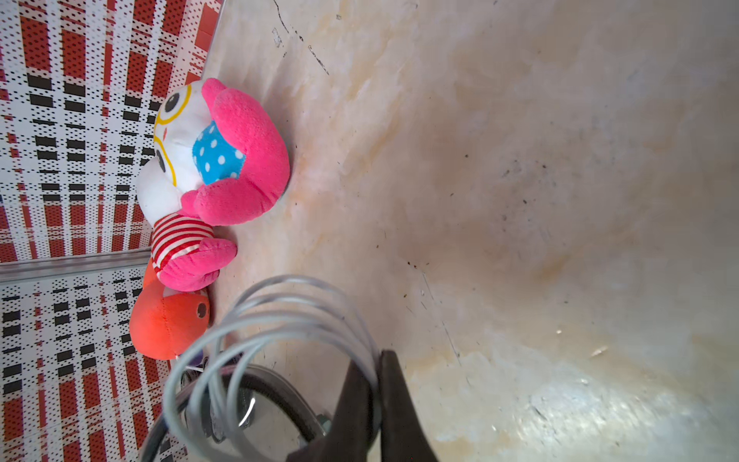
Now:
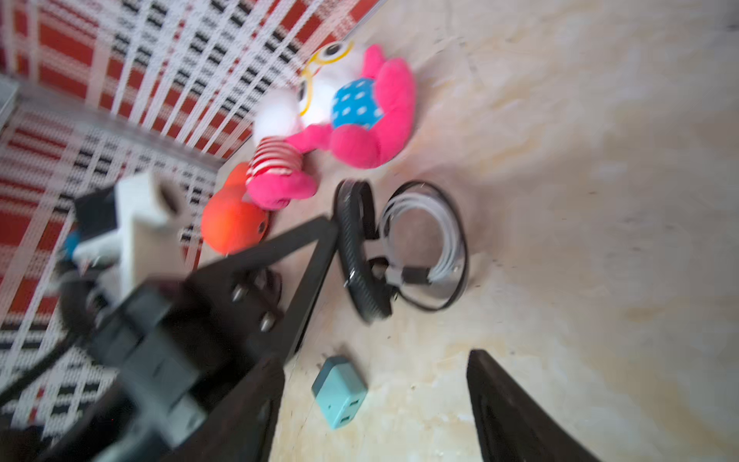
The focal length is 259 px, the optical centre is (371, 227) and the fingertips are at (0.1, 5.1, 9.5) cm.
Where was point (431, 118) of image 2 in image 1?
[303, 130]
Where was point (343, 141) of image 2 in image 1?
[210, 205]
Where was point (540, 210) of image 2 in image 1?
[429, 194]
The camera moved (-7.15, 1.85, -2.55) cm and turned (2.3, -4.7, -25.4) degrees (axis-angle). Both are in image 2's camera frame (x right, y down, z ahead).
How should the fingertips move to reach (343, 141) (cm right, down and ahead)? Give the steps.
Match in image 1: (210, 205)
Lens distortion: small
Without the rotation = (210, 205) rotated by (-2.3, 4.7, 25.4) degrees = (260, 157)
Disparity in x = 260 − 343 = -83 px
Pixels from centre = 260 − 371 = -111 px
Depth = (focal length × move right − pixels from centre × move ahead) / disparity = (259 × (-7.15) − (-111) × (-2.55)) / (-83) = (-1851.85 − 283.05) / (-83) = -2134.9 / (-83) = 25.7 cm
Right of the camera ≈ -2.8 cm
Down from the camera ≈ -7.9 cm
From the fingertips = (right, down, depth) − fingertips = (-2.8, -7.9, 25.7) − (0.1, 5.1, 9.5) = (-2.9, -13.0, 16.2) cm
If I closed now, would that point be between the fingertips? no
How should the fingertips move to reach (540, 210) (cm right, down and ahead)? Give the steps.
Match in image 1: (429, 194)
Lens distortion: small
Without the rotation = (429, 194) rotated by (-2.3, 4.7, 25.4) degrees = (457, 237)
Disparity in x = 457 − 540 = -83 px
Pixels from centre = 457 − 371 = 86 px
Depth = (focal length × move right − pixels from centre × move ahead) / disparity = (259 × (-7.15) − 86 × (-2.55)) / (-83) = (-1851.85 − (-219.3)) / (-83) = -1632.55 / (-83) = 19.7 cm
Right of the camera = (x − centre x) × depth / focal length = (540 − 371) × 19.7 / 259 = 12.9 cm
Down from the camera = (y − centre y) × depth / focal length = (210 − 227) × 19.7 / 259 = -1.3 cm
From the fingertips = (right, down, depth) − fingertips = (12.9, -1.3, 19.7) − (0.1, 5.1, 9.5) = (12.8, -6.4, 10.2) cm
If I closed now, would that point be between the fingertips? no
